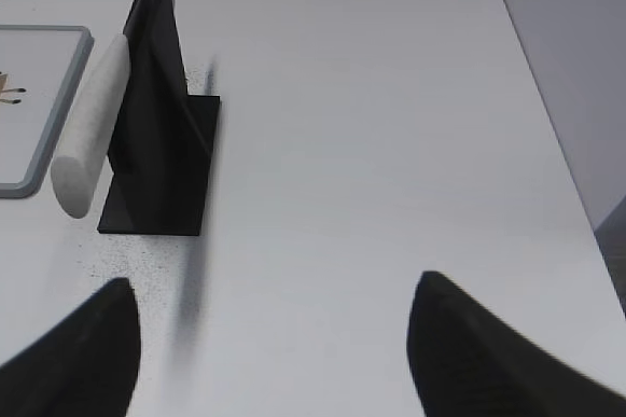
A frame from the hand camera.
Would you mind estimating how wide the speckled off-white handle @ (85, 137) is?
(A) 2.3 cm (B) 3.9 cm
(A)
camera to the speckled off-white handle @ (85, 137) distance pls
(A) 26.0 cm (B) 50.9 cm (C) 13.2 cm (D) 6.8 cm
(A)
